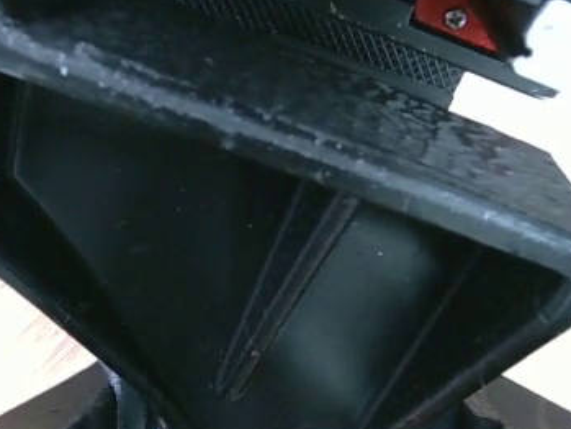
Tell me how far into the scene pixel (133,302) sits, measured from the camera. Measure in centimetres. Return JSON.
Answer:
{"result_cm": 7.9}
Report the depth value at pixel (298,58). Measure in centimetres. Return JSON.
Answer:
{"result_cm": 6.1}
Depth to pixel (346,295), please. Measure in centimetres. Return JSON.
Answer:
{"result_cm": 7.4}
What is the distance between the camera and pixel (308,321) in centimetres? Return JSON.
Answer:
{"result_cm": 7.7}
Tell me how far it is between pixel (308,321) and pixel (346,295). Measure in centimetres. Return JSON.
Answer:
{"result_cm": 0.6}
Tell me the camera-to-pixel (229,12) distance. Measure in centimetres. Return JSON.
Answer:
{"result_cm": 6.7}
